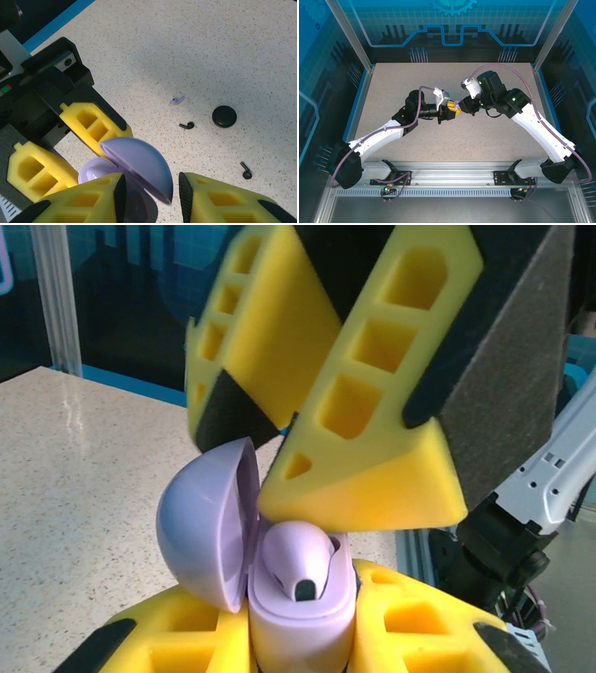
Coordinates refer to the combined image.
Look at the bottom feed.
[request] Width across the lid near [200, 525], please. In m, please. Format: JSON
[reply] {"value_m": 0.021}
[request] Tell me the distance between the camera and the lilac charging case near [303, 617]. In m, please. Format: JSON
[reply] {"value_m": 0.059}
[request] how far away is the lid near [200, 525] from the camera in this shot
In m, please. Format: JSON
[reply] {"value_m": 0.062}
